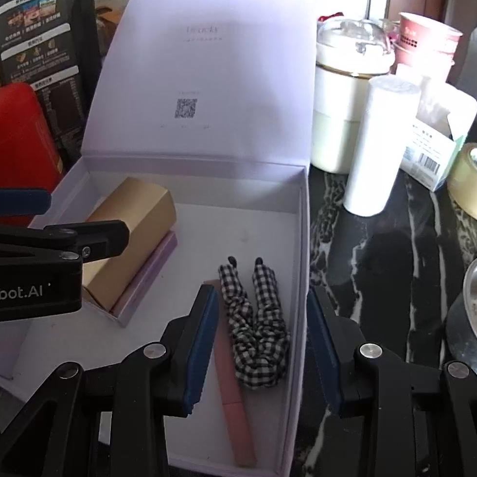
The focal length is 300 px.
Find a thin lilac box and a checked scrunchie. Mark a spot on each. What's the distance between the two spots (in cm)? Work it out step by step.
Thin lilac box: at (147, 276), depth ≈ 21.9 cm
Checked scrunchie: at (259, 329), depth ≈ 18.2 cm
Offset in the image plane ≈ 9.1 cm
Depth offset = 21.9 - 18.2 = 3.7 cm
Distance = sqrt(offset in the image plane^2 + depth offset^2) = sqrt(9.1^2 + 3.7^2) = 9.8 cm
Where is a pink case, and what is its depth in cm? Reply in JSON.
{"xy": [232, 397], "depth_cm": 15.8}
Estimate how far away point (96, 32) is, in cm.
23.5
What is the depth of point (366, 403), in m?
0.064
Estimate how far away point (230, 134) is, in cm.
24.7
